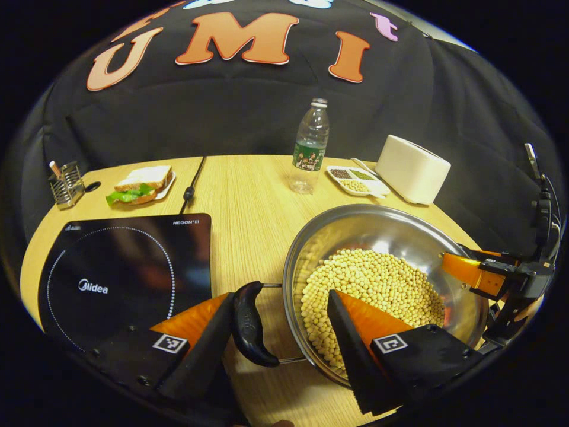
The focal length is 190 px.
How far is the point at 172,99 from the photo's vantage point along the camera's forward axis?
38.0 cm

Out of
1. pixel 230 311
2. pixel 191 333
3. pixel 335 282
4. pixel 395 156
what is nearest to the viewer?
pixel 191 333

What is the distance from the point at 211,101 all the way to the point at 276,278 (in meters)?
0.55

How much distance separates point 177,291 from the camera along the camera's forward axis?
14.3 cm

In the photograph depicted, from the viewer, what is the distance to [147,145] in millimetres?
449

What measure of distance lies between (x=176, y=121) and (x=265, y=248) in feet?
1.66

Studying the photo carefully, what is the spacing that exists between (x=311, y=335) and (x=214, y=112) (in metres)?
0.62

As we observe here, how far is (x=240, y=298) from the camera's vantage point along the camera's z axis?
0.13 meters

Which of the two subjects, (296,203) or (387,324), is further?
(296,203)

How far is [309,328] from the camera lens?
15.0 centimetres

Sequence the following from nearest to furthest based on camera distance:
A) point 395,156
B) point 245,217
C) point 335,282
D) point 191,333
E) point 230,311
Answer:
1. point 191,333
2. point 230,311
3. point 335,282
4. point 245,217
5. point 395,156

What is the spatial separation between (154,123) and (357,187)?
607mm

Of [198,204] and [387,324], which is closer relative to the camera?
[387,324]

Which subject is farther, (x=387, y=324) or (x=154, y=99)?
(x=154, y=99)

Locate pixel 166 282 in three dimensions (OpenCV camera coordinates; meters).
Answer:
(-0.115, 0.076, 0.147)

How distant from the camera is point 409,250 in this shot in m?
0.25

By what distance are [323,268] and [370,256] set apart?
3.31 inches

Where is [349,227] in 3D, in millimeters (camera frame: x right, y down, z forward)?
(87, 21, 244)

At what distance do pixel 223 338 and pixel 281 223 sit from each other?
23.4 centimetres

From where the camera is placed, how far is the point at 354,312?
0.363 ft

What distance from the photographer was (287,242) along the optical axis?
11.07 inches

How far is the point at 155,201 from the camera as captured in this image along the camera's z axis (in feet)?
1.04

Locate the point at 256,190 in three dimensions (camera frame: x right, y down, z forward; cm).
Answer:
(-5.9, -5.5, 39.4)
